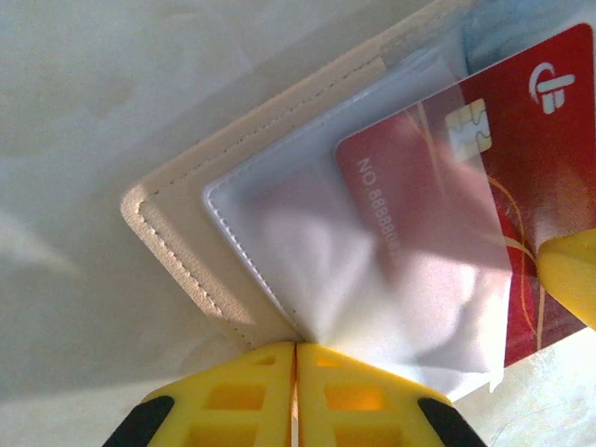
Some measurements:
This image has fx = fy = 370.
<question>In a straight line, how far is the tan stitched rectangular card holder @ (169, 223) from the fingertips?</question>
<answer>4.7 cm</answer>
